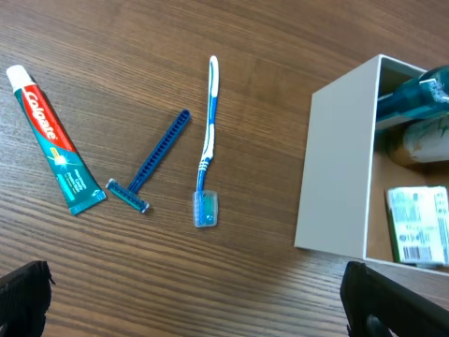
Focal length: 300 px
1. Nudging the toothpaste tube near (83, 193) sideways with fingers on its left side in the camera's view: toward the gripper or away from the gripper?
toward the gripper
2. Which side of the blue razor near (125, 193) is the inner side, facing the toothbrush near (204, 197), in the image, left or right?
right
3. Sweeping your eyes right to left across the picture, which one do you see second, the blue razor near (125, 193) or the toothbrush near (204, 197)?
the blue razor
